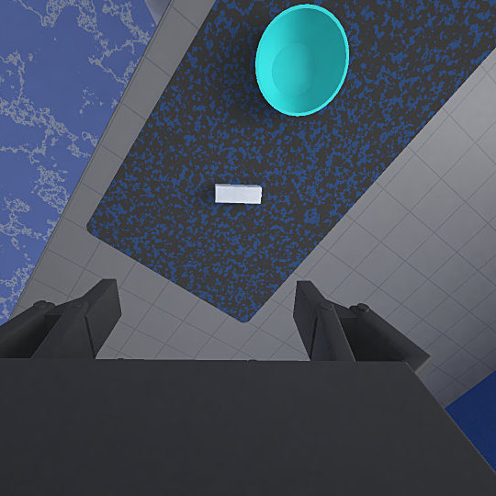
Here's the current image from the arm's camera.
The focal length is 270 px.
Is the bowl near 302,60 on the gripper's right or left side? Going by the photo, right.
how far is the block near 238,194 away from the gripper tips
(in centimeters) It measures 22.6 centimetres.
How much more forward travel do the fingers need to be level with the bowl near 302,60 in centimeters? Looks like 24.0 centimetres.
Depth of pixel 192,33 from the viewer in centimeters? The depth is 29.6 centimetres.
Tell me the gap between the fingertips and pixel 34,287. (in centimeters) Roughly 38.0 centimetres.
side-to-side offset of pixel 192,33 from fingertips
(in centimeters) It comes to 2.8 centimetres left.
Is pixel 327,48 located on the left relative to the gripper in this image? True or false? false
